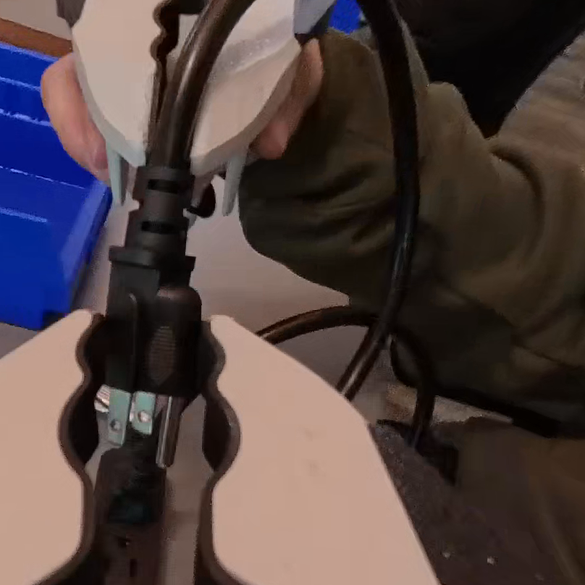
Prompt: Depth reading at the plug at x=154, y=336? Tell me briefly.
Response: 12.8 centimetres.

Prompt: Camera distance of the spot at pixel x=468, y=156? Answer in a sentence.
Response: The depth is 36.4 centimetres.

Prompt: Need to know if the spot at pixel x=326, y=412 is further from the camera than the spot at pixel x=409, y=198. Yes or no?
Response: no

